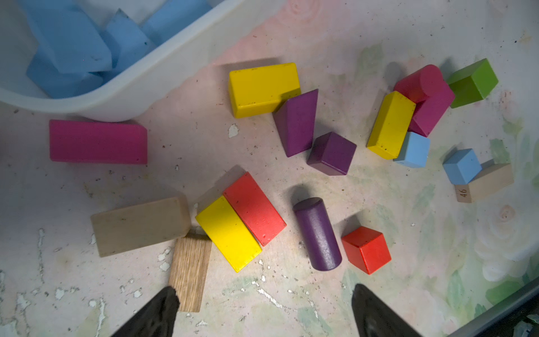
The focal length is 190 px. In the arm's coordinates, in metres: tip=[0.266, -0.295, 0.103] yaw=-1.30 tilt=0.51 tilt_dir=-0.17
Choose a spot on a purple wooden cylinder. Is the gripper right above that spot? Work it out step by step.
Purple wooden cylinder: pixel (317, 233)
Going straight down, the gripper lands at: (244, 240)
Gap right in the image ≈ 0.064 m
Gap up in the image ≈ 0.005 m
Image right, in the arm's axes = (cos(yaw), sin(yaw)) = (cos(-1.30), sin(-1.30)) = (0.267, -0.964)
Image up, in the arm's axes = (-sin(yaw), cos(yaw)) = (0.964, 0.267)
Move = gap right × image right + gap up × image up = 0.064 × (0.267, -0.964) + 0.005 × (0.964, 0.267) = (0.022, -0.060) m
Goal = tip + move = (0.266, -0.295) + (0.022, -0.060) = (0.288, -0.355) m
Distance to move = √(0.022² + (-0.060)²) = 0.064 m
Lined up (within 0.02 m)? 0.064 ≥ 0.02, so no
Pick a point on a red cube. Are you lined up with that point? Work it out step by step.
Red cube: pixel (366, 249)
Going straight down, the gripper lands at: (244, 240)
Gap right in the image ≈ 0.115 m
Gap up in the image ≈ -0.012 m
Image right, in the arm's axes = (cos(yaw), sin(yaw)) = (cos(-1.30), sin(-1.30)) = (0.267, -0.964)
Image up, in the arm's axes = (-sin(yaw), cos(yaw)) = (0.964, 0.267)
Move = gap right × image right + gap up × image up = 0.115 × (0.267, -0.964) + (-0.012) × (0.964, 0.267) = (0.019, -0.114) m
Goal = tip + move = (0.266, -0.295) + (0.019, -0.114) = (0.285, -0.409) m
Distance to move = √(0.019² + (-0.114)²) = 0.116 m
Lined up (within 0.02 m)? 0.116 ≥ 0.02, so no
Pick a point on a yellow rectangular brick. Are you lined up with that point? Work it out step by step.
Yellow rectangular brick: pixel (390, 123)
Going straight down, the gripper lands at: (244, 240)
Gap right in the image ≈ 0.152 m
Gap up in the image ≈ 0.104 m
Image right, in the arm's axes = (cos(yaw), sin(yaw)) = (cos(-1.30), sin(-1.30)) = (0.267, -0.964)
Image up, in the arm's axes = (-sin(yaw), cos(yaw)) = (0.964, 0.267)
Move = gap right × image right + gap up × image up = 0.152 × (0.267, -0.964) + 0.104 × (0.964, 0.267) = (0.141, -0.119) m
Goal = tip + move = (0.266, -0.295) + (0.141, -0.119) = (0.407, -0.414) m
Distance to move = √(0.141² + (-0.119)²) = 0.185 m
Lined up (within 0.02 m)? 0.185 ≥ 0.02, so no
